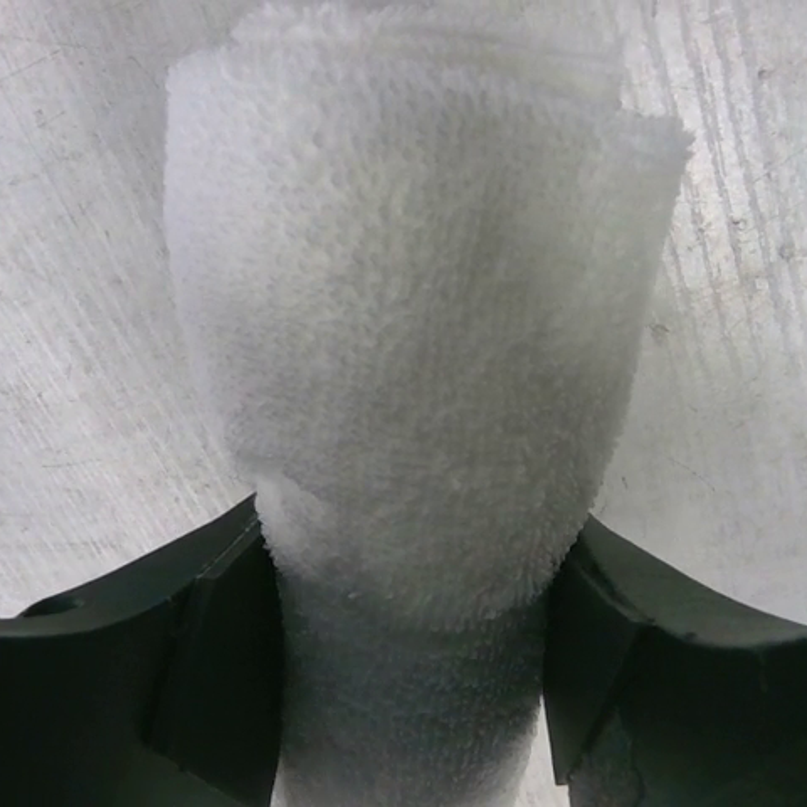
Question: How far is it from the fingertips to the rolled towel located at [414, 337]?
Answer: Approximately 70 millimetres.

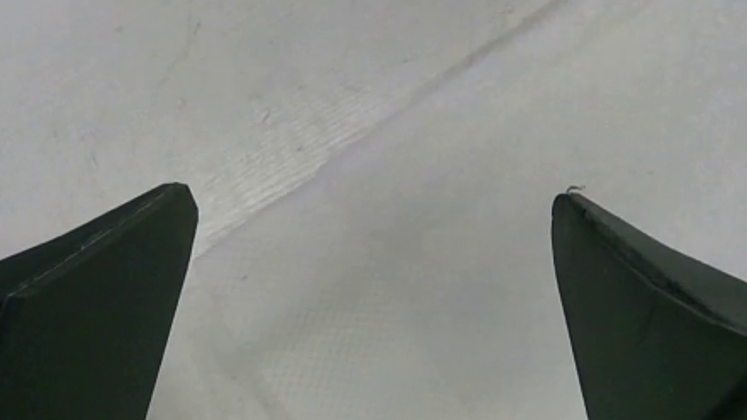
Question: How far is it from the fingertips to the towel located at [668, 104]?
Answer: Approximately 248 millimetres.

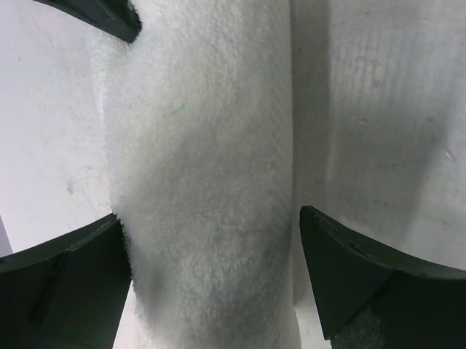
Question: How far is it from the fingertips to the roll located at [204, 181]?
Answer: Approximately 37 millimetres.

